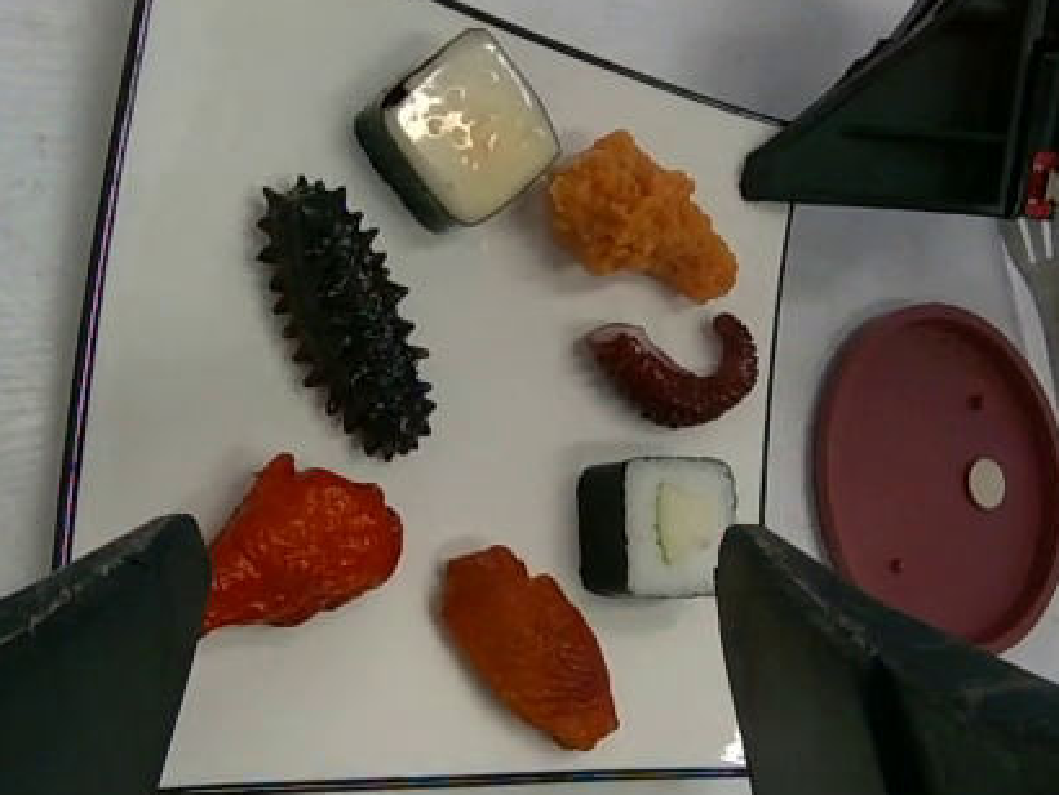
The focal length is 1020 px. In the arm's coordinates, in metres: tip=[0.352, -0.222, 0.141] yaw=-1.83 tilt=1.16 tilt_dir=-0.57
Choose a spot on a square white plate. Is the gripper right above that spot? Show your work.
Square white plate: at (461, 742)
Spot straight below the gripper: (223, 566)
Gap right in the picture: about 0.081 m
Gap up in the picture: about -0.047 m
Picture right, in the arm's axes = (cos(yaw), sin(yaw)) = (cos(-1.83), sin(-1.83)) = (-0.256, -0.967)
Picture up, in the arm's axes = (-sin(yaw), cos(yaw)) = (0.967, -0.256)
Move = gap right * picture right + gap up * picture up = 0.081 * (-0.256, -0.967) + (-0.047) * (0.967, -0.256) = (-0.066, -0.066) m
Goal = tip + move = (0.352, -0.222) + (-0.066, -0.066) = (0.286, -0.288) m
Distance to move = sqrt((-0.066)^2 + (-0.066)^2) = 0.093 m
Lined up (within 0.02 m)? 0.093 >= 0.02, so no
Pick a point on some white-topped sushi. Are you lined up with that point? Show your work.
White-topped sushi: at (461, 122)
Spot straight below the gripper: (223, 566)
Gap right in the picture: about 0.053 m
Gap up in the picture: about 0.116 m
Picture right, in the arm's axes = (cos(yaw), sin(yaw)) = (cos(-1.83), sin(-1.83)) = (-0.256, -0.967)
Picture up, in the arm's axes = (-sin(yaw), cos(yaw)) = (0.967, -0.256)
Move = gap right * picture right + gap up * picture up = 0.053 * (-0.256, -0.967) + 0.116 * (0.967, -0.256) = (0.099, -0.081) m
Goal = tip + move = (0.352, -0.222) + (0.099, -0.081) = (0.451, -0.303) m
Distance to move = sqrt(0.099^2 + (-0.081)^2) = 0.128 m
Lined up (within 0.02 m)? 0.128 >= 0.02, so no
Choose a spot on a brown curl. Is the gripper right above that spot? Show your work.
Brown curl: at (672, 370)
Spot straight below the gripper: (223, 566)
Gap right in the picture: about 0.140 m
Gap up in the picture: about 0.063 m
Picture right, in the arm's axes = (cos(yaw), sin(yaw)) = (cos(-1.83), sin(-1.83)) = (-0.256, -0.967)
Picture up, in the arm's axes = (-sin(yaw), cos(yaw)) = (0.967, -0.256)
Move = gap right * picture right + gap up * picture up = 0.140 * (-0.256, -0.967) + 0.063 * (0.967, -0.256) = (0.025, -0.152) m
Goal = tip + move = (0.352, -0.222) + (0.025, -0.152) = (0.377, -0.374) m
Distance to move = sqrt(0.025^2 + (-0.152)^2) = 0.154 m
Lined up (within 0.02 m)? 0.154 >= 0.02, so no
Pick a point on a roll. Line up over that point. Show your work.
Roll: at (659, 527)
Spot straight below the gripper: (223, 566)
Gap right in the picture: about 0.125 m
Gap up in the picture: about 0.013 m
Picture right, in the arm's axes = (cos(yaw), sin(yaw)) = (cos(-1.83), sin(-1.83)) = (-0.256, -0.967)
Picture up, in the arm's axes = (-sin(yaw), cos(yaw)) = (0.967, -0.256)
Move = gap right * picture right + gap up * picture up = 0.125 * (-0.256, -0.967) + 0.013 * (0.967, -0.256) = (-0.019, -0.124) m
Goal = tip + move = (0.352, -0.222) + (-0.019, -0.124) = (0.333, -0.346) m
Distance to move = sqrt((-0.019)^2 + (-0.124)^2) = 0.125 m
Lined up already (within 0.02 m)? 0.125 >= 0.02, so no
